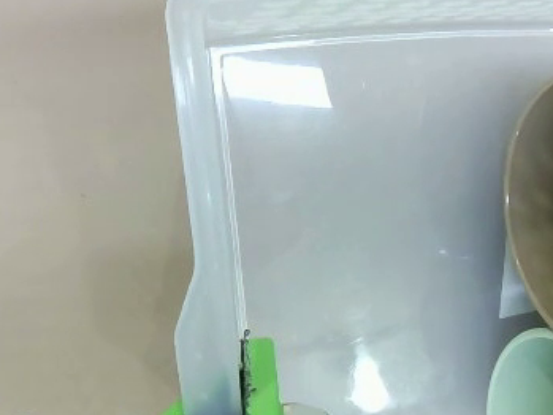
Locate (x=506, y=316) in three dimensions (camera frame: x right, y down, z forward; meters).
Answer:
(0.091, 0.042, 0.212)

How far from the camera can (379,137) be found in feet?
0.627

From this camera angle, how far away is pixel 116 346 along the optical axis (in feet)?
0.773

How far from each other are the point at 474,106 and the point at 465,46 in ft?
0.070

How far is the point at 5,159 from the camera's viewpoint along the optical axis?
0.214 m

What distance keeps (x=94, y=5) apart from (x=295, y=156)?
0.097m

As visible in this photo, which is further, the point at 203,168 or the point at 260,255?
the point at 260,255

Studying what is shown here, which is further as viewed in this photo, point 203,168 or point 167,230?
point 167,230

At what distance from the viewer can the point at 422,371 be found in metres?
0.214

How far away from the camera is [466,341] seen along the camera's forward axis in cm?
21.3

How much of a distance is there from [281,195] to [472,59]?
3.28 inches

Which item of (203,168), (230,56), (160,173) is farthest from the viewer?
(160,173)

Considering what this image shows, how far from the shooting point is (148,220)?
0.223 m

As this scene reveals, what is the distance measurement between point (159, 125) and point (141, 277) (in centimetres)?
6.3

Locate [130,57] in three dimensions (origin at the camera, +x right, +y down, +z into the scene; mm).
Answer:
(-54, -57, 207)

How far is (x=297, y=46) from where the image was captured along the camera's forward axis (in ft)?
0.589

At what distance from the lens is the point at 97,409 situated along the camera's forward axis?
243 mm

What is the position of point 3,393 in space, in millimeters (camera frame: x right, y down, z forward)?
(-127, 89, 240)

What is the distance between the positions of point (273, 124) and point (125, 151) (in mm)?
66

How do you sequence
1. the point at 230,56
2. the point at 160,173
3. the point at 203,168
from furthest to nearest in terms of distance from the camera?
the point at 160,173, the point at 230,56, the point at 203,168

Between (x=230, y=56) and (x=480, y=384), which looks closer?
(x=230, y=56)

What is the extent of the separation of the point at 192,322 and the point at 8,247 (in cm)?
13.4

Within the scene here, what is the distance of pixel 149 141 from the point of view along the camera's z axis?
21.5 cm
